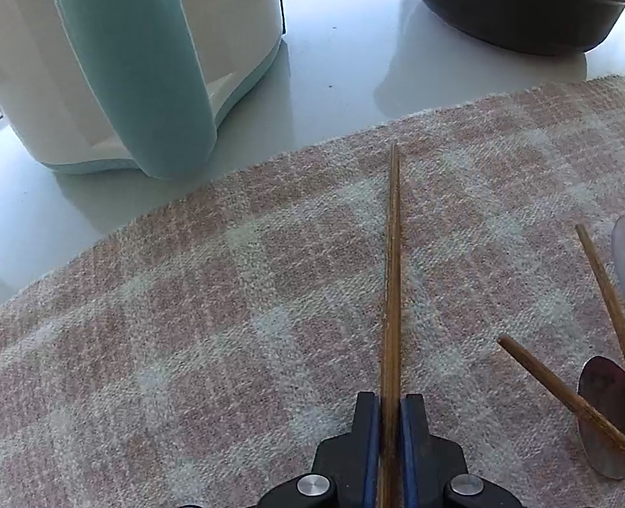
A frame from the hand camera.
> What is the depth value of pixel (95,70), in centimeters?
9 centimeters or so.
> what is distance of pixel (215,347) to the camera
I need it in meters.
Estimated at 0.14 meters.
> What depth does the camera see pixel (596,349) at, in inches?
Approximately 5 inches.
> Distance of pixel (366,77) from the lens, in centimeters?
Around 21 centimeters.
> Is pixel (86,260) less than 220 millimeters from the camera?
yep
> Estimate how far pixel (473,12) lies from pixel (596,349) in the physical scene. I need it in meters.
About 0.20 meters, straight-line.
